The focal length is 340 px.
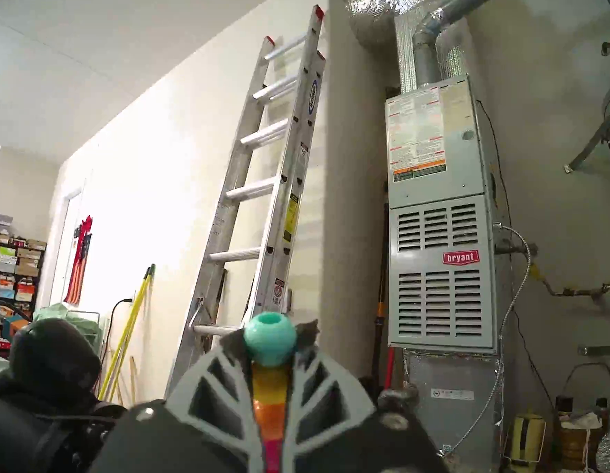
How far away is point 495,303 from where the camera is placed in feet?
3.393

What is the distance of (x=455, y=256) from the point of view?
114.2 cm

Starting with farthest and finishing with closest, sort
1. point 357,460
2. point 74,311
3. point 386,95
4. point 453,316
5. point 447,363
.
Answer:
point 74,311 → point 386,95 → point 447,363 → point 453,316 → point 357,460

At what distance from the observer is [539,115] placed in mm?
1765

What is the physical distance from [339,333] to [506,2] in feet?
7.653

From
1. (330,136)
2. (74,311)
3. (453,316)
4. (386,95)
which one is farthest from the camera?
(74,311)

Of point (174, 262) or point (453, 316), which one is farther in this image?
point (174, 262)

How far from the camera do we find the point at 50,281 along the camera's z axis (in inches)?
136.38

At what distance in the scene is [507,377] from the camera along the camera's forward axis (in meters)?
1.242

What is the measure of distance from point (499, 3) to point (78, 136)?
4.304 m

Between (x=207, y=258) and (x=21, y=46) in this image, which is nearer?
(x=207, y=258)

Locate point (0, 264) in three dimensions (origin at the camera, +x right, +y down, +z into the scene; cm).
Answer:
(-361.8, 29.0, 333.6)

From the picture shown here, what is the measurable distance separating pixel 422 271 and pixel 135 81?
2.957 m

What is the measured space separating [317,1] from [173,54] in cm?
134.8

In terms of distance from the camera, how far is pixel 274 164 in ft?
5.444

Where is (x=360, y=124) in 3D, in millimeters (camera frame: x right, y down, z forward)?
(306, -614, 1862)

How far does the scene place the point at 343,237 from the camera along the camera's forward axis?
62.08 inches

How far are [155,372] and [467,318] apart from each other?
1725 millimetres

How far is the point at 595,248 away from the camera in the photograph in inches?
57.58

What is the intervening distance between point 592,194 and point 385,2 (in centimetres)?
149.0

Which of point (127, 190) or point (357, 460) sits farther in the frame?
point (127, 190)

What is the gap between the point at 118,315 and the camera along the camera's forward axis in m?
2.260

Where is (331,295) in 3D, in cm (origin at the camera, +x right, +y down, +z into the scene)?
(12.1, 24.9, 145.1)
